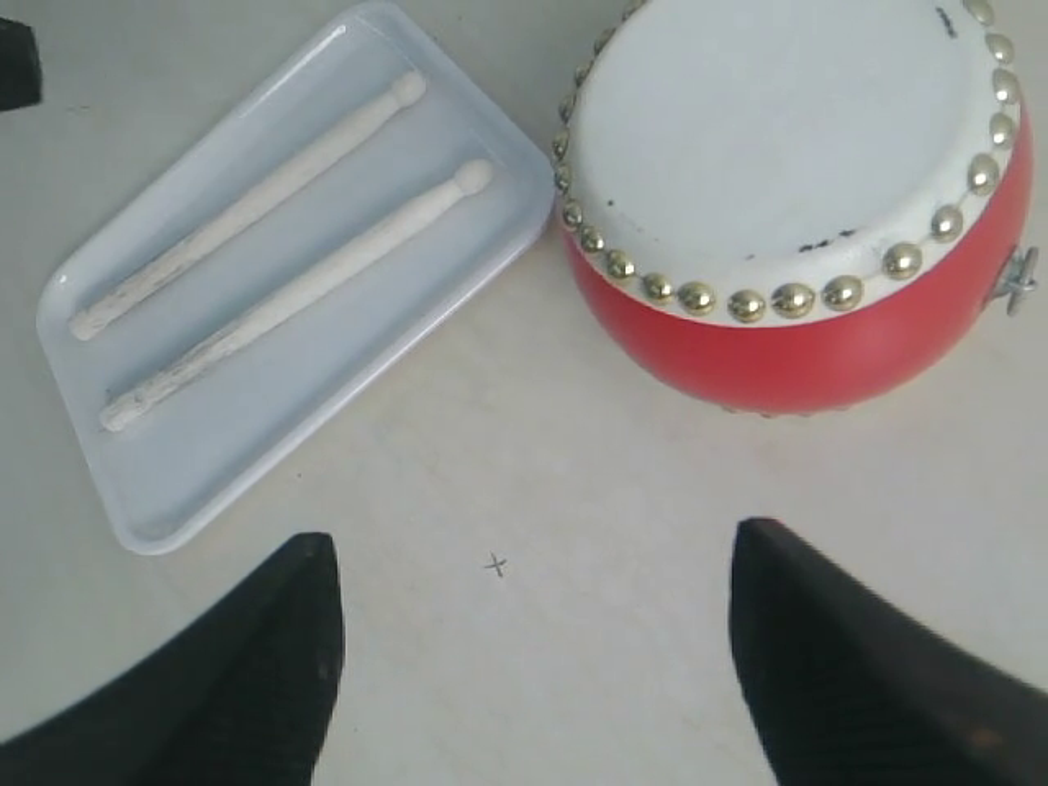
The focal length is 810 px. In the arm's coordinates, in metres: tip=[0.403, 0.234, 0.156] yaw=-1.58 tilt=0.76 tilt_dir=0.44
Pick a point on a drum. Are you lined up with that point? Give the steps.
Drum: at (795, 179)
Going straight down, the gripper lands at: (712, 608)
Gap right in the image: about 0.042 m
Gap up in the image: about 0.101 m
Image right, in the arm's axes = (cos(yaw), sin(yaw)) = (cos(-1.58), sin(-1.58)) = (-0.009, -1.000)
Image up, in the arm's axes = (-sin(yaw), cos(yaw)) = (1.000, -0.009)
Move = gap right * image right + gap up * image up = 0.042 * (-0.009, -1.000) + 0.101 * (1.000, -0.009) = (0.101, -0.043) m
Goal = tip + move = (0.403, 0.234) + (0.101, -0.043) = (0.504, 0.191) m
Length of the move = sqrt(0.101^2 + (-0.043)^2) = 0.110 m
Lined up (within 0.02 m)? 0.110 >= 0.02, so no
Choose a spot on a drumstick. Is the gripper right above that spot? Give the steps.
Drumstick: at (372, 115)
Going straight down, the gripper lands at: (712, 608)
Gap right in the image: about -0.152 m
Gap up in the image: about 0.234 m
Image right, in the arm's axes = (cos(yaw), sin(yaw)) = (cos(-1.58), sin(-1.58)) = (-0.009, -1.000)
Image up, in the arm's axes = (-sin(yaw), cos(yaw)) = (1.000, -0.009)
Move = gap right * image right + gap up * image up = -0.152 * (-0.009, -1.000) + 0.234 * (1.000, -0.009) = (0.235, 0.150) m
Goal = tip + move = (0.403, 0.234) + (0.235, 0.150) = (0.638, 0.384) m
Length of the move = sqrt(0.235^2 + 0.150^2) = 0.279 m
Lined up (within 0.02 m)? 0.279 >= 0.02, so no
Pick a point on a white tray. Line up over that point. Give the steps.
White tray: at (166, 474)
Going straight down, the gripper lands at: (712, 608)
Gap right in the image: about -0.252 m
Gap up in the image: about 0.060 m
Image right, in the arm's axes = (cos(yaw), sin(yaw)) = (cos(-1.58), sin(-1.58)) = (-0.009, -1.000)
Image up, in the arm's axes = (-sin(yaw), cos(yaw)) = (1.000, -0.009)
Move = gap right * image right + gap up * image up = -0.252 * (-0.009, -1.000) + 0.060 * (1.000, -0.009) = (0.062, 0.251) m
Goal = tip + move = (0.403, 0.234) + (0.062, 0.251) = (0.465, 0.485) m
Length of the move = sqrt(0.062^2 + 0.251^2) = 0.259 m
Lined up already (within 0.02 m)? 0.259 >= 0.02, so no
